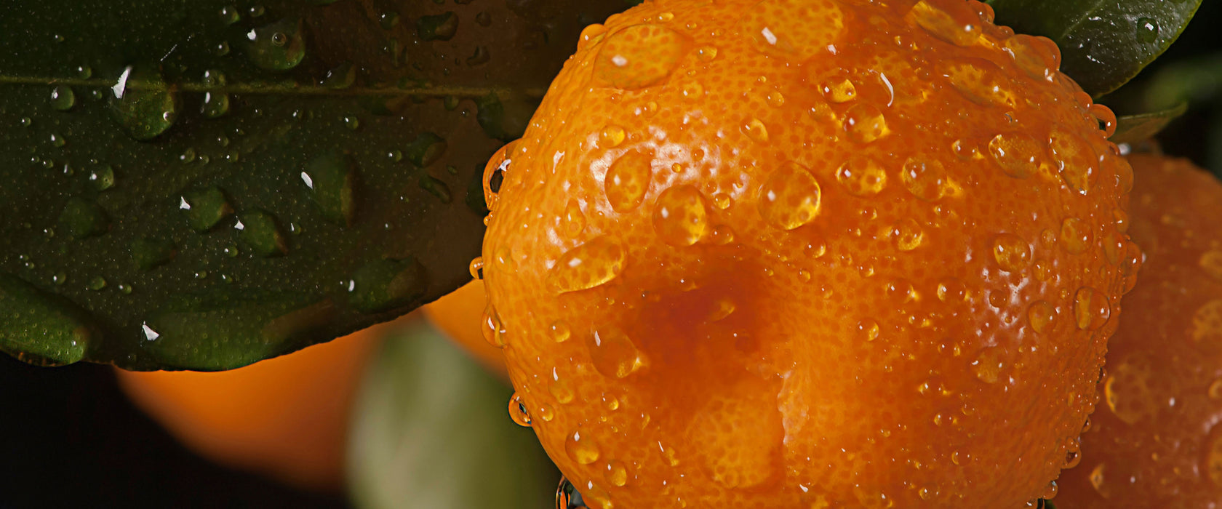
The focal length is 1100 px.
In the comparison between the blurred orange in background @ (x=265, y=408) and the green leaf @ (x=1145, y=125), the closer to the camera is the green leaf.
